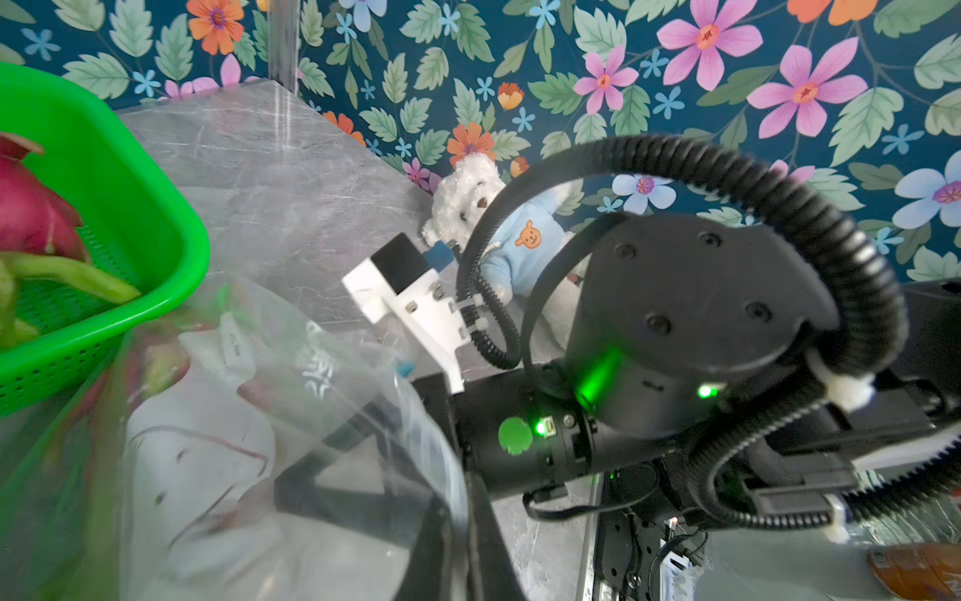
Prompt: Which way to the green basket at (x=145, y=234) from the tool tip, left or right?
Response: Left

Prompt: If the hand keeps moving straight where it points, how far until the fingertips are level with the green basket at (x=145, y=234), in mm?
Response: 228 mm

